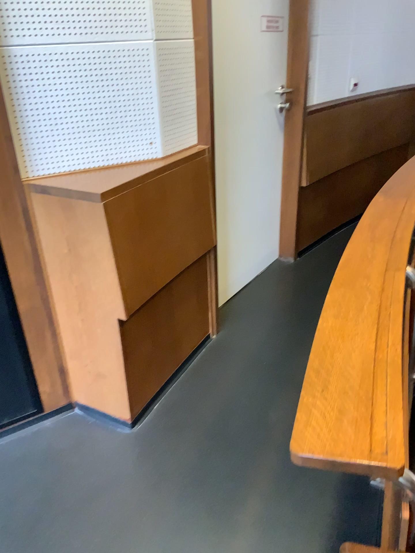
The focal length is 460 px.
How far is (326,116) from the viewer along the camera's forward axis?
2.73 metres

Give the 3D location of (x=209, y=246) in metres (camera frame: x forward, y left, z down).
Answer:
(1.96, -0.01, -0.10)

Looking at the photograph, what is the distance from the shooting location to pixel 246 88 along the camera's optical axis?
215 cm

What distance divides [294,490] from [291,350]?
2.40 ft

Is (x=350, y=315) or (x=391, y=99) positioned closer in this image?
(x=350, y=315)

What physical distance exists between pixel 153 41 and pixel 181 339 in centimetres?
113

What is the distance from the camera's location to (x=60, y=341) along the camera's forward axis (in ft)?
5.44

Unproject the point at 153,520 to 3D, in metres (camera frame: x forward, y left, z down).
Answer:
(1.34, 0.15, 0.73)

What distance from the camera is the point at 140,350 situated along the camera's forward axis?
65.3 inches

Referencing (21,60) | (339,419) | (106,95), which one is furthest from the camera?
(106,95)

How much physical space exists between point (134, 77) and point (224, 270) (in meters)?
1.04

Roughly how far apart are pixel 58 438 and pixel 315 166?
6.70 ft

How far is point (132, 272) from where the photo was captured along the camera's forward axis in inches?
57.5

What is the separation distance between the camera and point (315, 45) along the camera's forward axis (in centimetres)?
255

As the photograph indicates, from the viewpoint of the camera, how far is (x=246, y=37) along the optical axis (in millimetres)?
2049

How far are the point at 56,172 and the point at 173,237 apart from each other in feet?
1.48

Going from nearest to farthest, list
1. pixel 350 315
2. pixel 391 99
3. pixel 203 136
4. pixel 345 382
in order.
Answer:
pixel 345 382, pixel 350 315, pixel 203 136, pixel 391 99

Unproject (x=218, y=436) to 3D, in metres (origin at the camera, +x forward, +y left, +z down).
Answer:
(1.62, -0.04, 0.59)

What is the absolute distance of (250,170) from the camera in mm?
2365

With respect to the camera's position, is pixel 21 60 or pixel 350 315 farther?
pixel 21 60

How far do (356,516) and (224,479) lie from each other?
0.40 metres

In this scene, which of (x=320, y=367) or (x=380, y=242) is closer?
(x=320, y=367)

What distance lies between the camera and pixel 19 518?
1.36 meters
